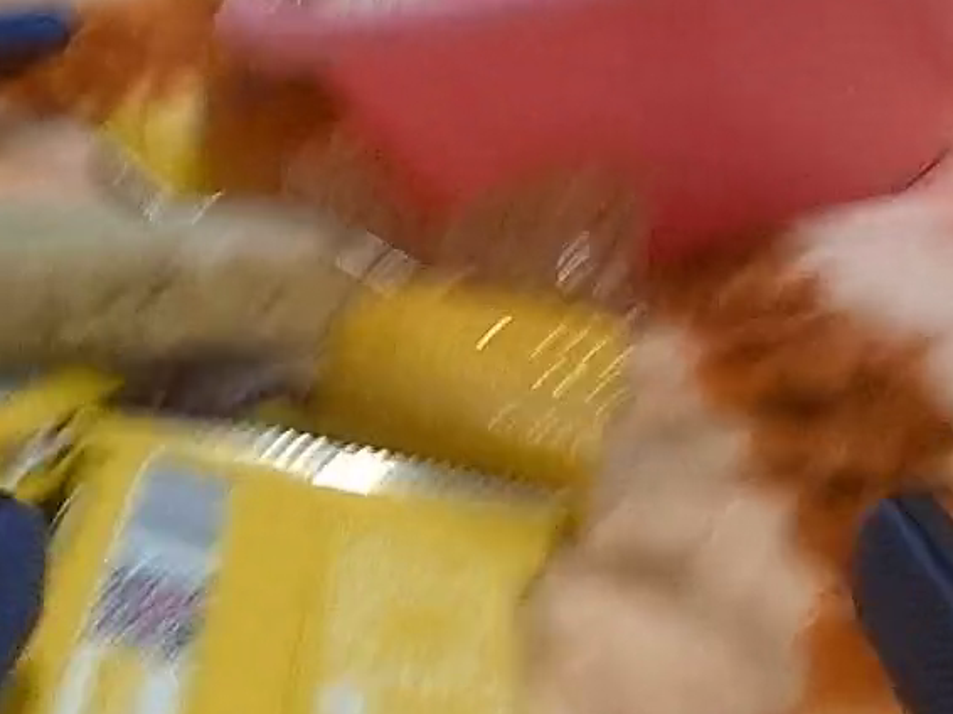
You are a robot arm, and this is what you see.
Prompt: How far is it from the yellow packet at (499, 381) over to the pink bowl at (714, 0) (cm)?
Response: Around 11.5 centimetres.

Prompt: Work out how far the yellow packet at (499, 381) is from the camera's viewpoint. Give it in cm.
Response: It's about 19.7 centimetres away.

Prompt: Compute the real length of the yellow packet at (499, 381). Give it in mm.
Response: Somewhere around 57 millimetres.

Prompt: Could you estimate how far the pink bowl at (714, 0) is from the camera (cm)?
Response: Roughly 24.9 centimetres.

